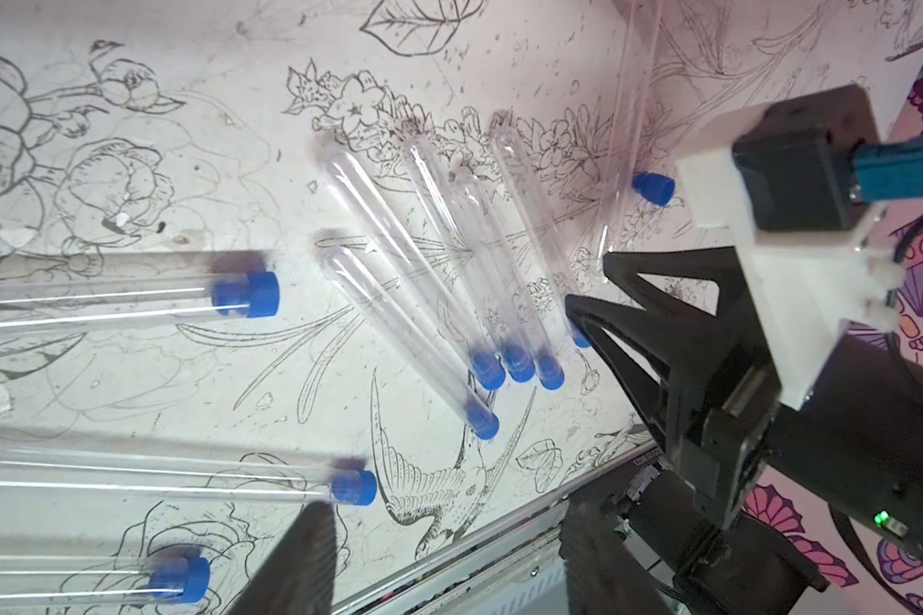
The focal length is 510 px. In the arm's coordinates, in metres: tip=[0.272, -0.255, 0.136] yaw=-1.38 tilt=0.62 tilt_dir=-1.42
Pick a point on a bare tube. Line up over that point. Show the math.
Bare tube: at (351, 183)
Spot straight below the gripper: (255, 251)
Offset right in the image ≈ 0.036 m
Offset up in the image ≈ 0.019 m
Image right, in the arm's axes = (cos(yaw), sin(yaw)) = (cos(-1.38), sin(-1.38)) = (0.190, -0.982)
Image up, in the arm's axes = (-sin(yaw), cos(yaw)) = (0.982, 0.190)
Move = offset right × image right + offset up × image up = 0.036 × (0.190, -0.982) + 0.019 × (0.982, 0.190) = (0.025, -0.032) m
New position = tip + move = (0.272, -0.255) + (0.025, -0.032) = (0.297, -0.287) m
Length of the move = √(0.025² + (-0.032)²) = 0.041 m
Lined up to begin with (within 0.02 m)? 0.041 ≥ 0.02, so no
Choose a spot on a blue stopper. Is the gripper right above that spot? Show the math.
Blue stopper: at (654, 186)
Spot straight below the gripper: (255, 251)
Offset right in the image ≈ 0.214 m
Offset up in the image ≈ -0.020 m (as if seen from straight overhead; perspective puts the point's pixel above the landing spot)
Image right, in the arm's axes = (cos(yaw), sin(yaw)) = (cos(-1.38), sin(-1.38)) = (0.190, -0.982)
Image up, in the arm's axes = (-sin(yaw), cos(yaw)) = (0.982, 0.190)
Move = offset right × image right + offset up × image up = 0.214 × (0.190, -0.982) + (-0.020) × (0.982, 0.190) = (0.021, -0.214) m
New position = tip + move = (0.272, -0.255) + (0.021, -0.214) = (0.293, -0.469) m
Length of the move = √(0.021² + (-0.214)²) = 0.215 m
Lined up (within 0.02 m)? 0.215 ≥ 0.02, so no
